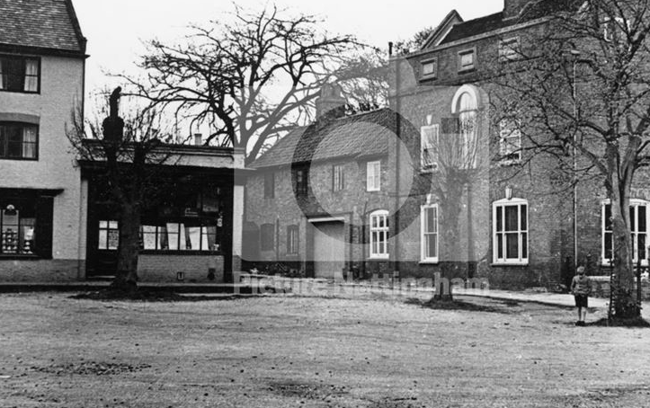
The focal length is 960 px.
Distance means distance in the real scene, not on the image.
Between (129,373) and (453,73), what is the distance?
2569cm

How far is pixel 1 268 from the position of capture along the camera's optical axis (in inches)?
1255

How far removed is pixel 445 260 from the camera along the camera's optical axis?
35.1 m

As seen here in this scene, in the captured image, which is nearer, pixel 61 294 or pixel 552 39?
pixel 552 39

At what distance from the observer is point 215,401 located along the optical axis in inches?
401

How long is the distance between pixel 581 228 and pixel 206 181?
43.8 ft

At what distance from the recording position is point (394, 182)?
3872cm

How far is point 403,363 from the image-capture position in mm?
13753

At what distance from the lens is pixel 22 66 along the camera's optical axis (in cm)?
3258

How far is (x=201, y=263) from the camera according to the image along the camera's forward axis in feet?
114

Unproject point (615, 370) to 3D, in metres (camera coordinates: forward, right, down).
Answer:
(13.59, 4.15, 2.39)

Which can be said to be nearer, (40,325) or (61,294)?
(40,325)

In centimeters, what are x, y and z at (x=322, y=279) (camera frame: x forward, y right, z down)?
(4076, -11, 323)

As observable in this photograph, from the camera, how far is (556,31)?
2296 cm

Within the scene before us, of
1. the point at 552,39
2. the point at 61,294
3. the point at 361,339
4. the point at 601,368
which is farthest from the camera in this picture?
the point at 61,294

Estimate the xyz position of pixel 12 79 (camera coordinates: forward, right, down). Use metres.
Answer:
(32.45, -10.51, -4.19)

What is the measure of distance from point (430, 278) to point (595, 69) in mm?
16407

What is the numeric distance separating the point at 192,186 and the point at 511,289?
11.8 metres

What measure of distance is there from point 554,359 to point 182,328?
23.6ft

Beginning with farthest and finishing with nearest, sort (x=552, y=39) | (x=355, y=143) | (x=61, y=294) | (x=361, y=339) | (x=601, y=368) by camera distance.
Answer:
(x=355, y=143) → (x=61, y=294) → (x=552, y=39) → (x=361, y=339) → (x=601, y=368)

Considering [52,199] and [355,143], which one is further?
[355,143]

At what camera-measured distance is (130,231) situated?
2704cm

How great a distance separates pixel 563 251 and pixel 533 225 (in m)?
1.51
